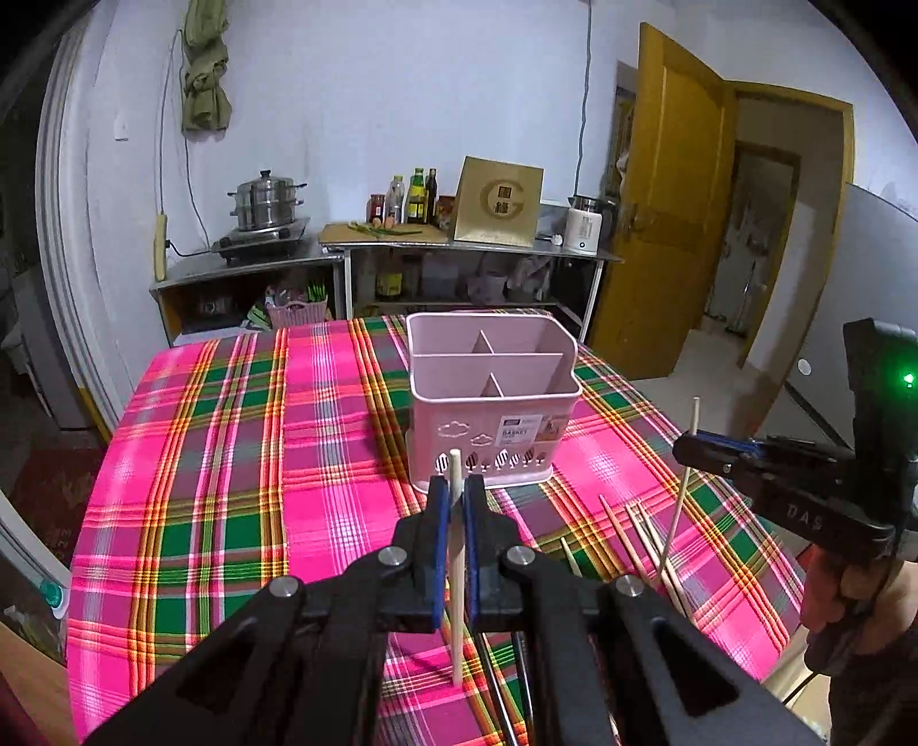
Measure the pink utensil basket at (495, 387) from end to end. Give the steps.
Actual span ≈ 16.8 cm
Edges: (494, 313), (495, 487)
Span in the image = √((495 - 494)² + (487 - 313)²) = 174 px
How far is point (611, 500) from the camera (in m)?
0.33
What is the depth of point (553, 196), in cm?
151.5
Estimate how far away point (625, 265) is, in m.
1.40
